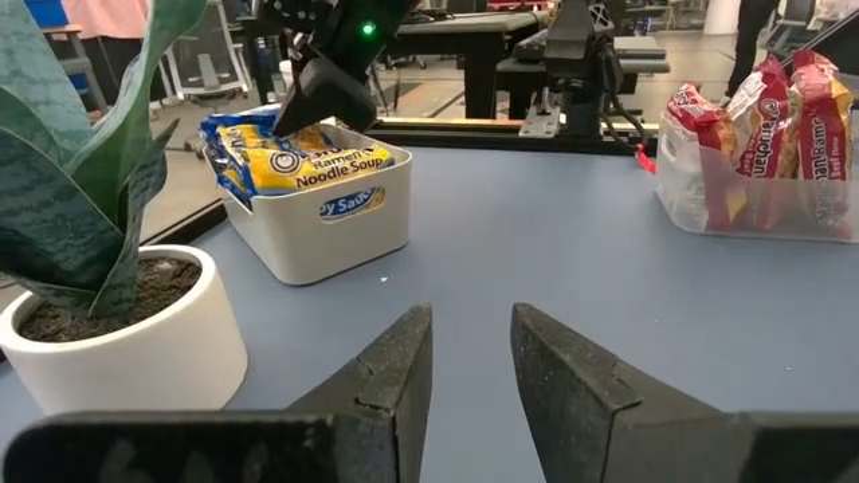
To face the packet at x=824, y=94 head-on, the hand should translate 287 mm right and 52 mm up.
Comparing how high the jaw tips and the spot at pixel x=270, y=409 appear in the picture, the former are higher.
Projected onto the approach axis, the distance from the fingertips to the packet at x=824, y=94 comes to 252 mm.
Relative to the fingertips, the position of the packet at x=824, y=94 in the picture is higher.
